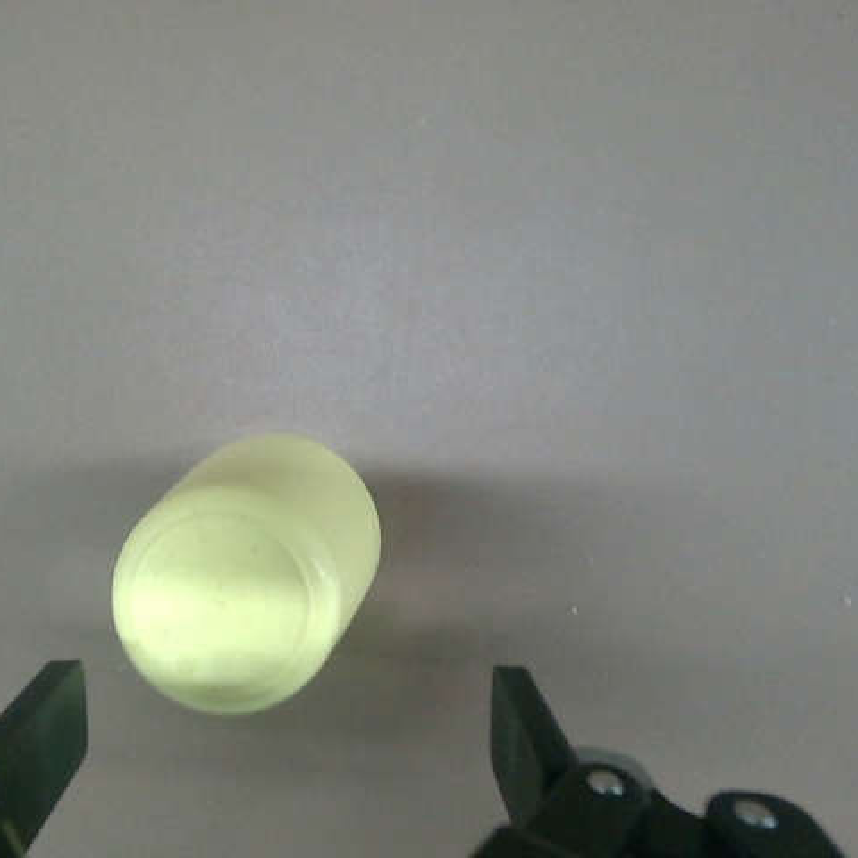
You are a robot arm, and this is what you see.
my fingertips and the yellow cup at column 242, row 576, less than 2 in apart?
Yep.
